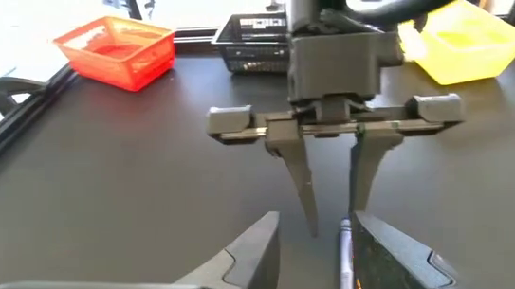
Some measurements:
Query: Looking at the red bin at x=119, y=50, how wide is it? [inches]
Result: Looks like 7.0 inches.
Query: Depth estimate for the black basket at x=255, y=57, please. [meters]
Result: Somewhere near 0.439 meters.
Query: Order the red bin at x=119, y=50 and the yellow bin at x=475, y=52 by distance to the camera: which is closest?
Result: That's the yellow bin.
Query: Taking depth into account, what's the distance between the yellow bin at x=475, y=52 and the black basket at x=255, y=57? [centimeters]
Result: Around 28.2 centimeters, point to point.
